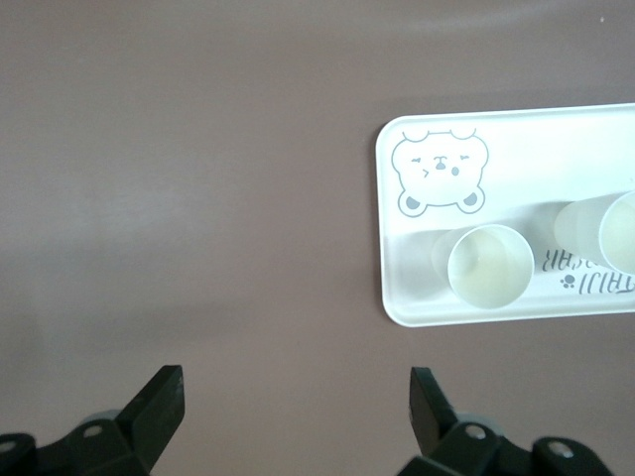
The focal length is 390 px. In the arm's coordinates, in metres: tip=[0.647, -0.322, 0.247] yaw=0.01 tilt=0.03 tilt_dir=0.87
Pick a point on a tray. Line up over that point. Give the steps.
Tray: at (514, 164)
Going straight down, the gripper lands at: (307, 283)
Offset right in the picture ~ 0.222 m
Offset up in the picture ~ 0.124 m
Picture right, in the arm's axes = (cos(yaw), sin(yaw)) = (cos(0.01), sin(0.01)) = (1.000, 0.010)
Picture up, in the arm's axes = (-sin(yaw), cos(yaw)) = (-0.010, 1.000)
Move = offset right * picture right + offset up * picture up = 0.222 * (1.000, 0.010) + 0.124 * (-0.010, 1.000) = (0.221, 0.126) m
Goal = tip + move = (0.647, -0.322) + (0.221, 0.126) = (0.868, -0.196) m
Length of the move = sqrt(0.221**2 + 0.126**2) = 0.254 m
Lined up to begin with (within 0.02 m)? 0.254 >= 0.02, so no
